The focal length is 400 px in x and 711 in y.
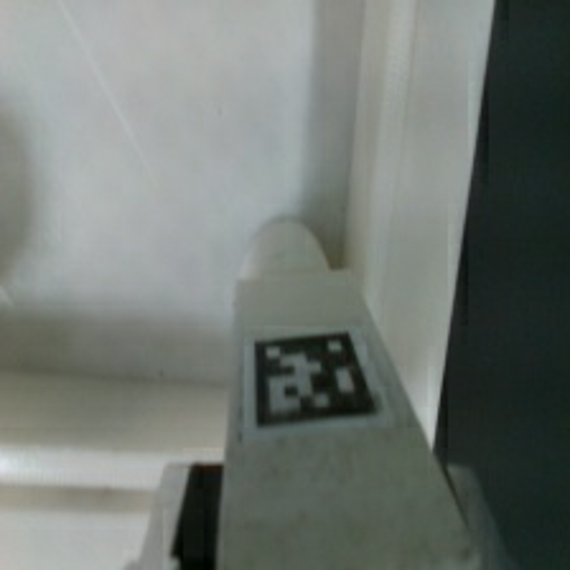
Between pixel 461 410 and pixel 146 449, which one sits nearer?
pixel 146 449

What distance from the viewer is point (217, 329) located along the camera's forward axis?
5.46 inches

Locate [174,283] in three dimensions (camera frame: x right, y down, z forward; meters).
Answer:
(-0.038, 0.001, 0.134)

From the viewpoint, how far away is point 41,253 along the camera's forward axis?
127 mm

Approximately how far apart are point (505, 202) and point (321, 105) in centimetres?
7.0

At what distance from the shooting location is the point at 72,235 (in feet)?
0.419

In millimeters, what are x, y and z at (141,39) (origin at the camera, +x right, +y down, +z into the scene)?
(-44, -41, 121)

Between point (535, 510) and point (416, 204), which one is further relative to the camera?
point (535, 510)

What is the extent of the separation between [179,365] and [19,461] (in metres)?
0.048

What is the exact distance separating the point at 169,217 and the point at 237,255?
2.3cm

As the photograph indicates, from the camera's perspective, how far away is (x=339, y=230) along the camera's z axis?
138 mm

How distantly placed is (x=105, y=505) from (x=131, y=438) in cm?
1.3

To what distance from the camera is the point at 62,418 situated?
0.123 metres

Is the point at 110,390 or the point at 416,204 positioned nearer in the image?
the point at 416,204

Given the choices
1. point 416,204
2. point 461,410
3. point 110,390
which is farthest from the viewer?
point 461,410

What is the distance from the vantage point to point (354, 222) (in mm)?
125

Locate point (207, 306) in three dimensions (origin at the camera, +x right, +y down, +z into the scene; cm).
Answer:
(-2.8, 0.5, 13.7)

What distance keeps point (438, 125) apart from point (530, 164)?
0.058m

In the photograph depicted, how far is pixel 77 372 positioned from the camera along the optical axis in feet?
0.444

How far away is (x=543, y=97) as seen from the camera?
0.140 metres

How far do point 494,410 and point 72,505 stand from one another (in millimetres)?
151

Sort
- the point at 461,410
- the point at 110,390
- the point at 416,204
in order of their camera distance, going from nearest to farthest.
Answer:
the point at 416,204
the point at 110,390
the point at 461,410

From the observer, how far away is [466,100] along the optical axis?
0.351 ft
